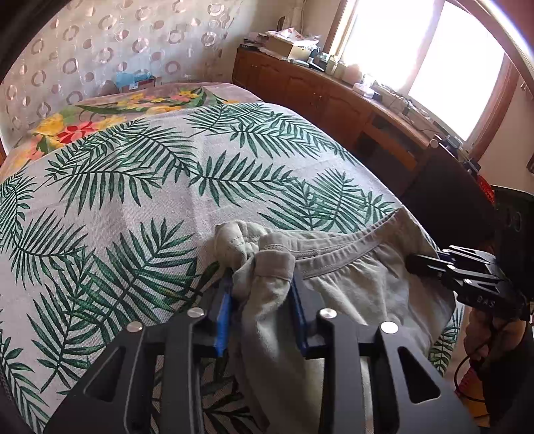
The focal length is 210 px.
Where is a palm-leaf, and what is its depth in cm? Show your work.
Pixel: (236, 180)
Edge pixels: (191, 173), (283, 187)
Size in the image = √((283 - 191)² + (187 - 173)²) = 93 px
Real size ≈ 8.7 cm
Depth = focal length · real size / size in the image = 210 · 8.7 / 93 = 19.6 cm
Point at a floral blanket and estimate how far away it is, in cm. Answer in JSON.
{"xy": [108, 223], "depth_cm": 12.5}
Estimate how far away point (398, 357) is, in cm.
4.7
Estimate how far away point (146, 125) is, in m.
0.211
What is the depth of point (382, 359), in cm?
5.2
